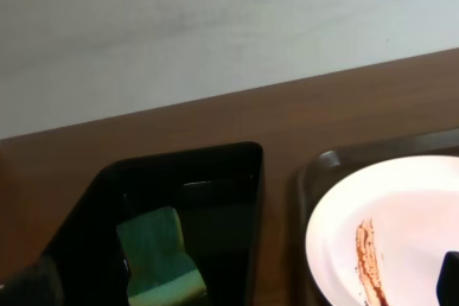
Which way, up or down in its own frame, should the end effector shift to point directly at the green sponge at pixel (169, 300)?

Down

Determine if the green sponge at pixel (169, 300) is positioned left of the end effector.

Yes

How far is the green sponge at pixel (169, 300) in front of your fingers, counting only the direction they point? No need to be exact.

~0.13 m

